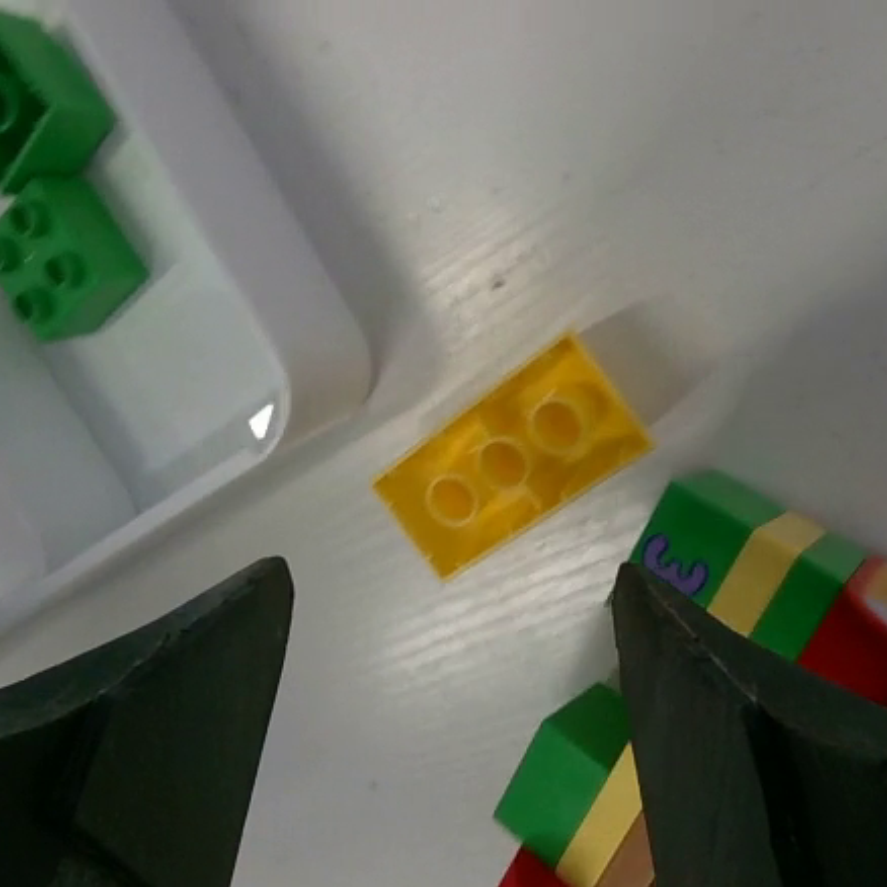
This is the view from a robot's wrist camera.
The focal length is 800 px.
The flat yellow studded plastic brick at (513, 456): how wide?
3.0 cm

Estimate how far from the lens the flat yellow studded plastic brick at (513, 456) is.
18.2 cm

